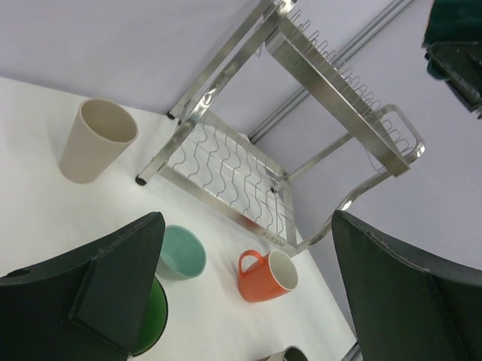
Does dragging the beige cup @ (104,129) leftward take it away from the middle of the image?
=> yes
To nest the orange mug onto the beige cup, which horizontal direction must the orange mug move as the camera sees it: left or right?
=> left
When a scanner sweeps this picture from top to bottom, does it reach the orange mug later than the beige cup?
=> yes
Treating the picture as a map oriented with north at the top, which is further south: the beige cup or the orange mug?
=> the orange mug
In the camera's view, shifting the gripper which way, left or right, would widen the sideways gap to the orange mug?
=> left
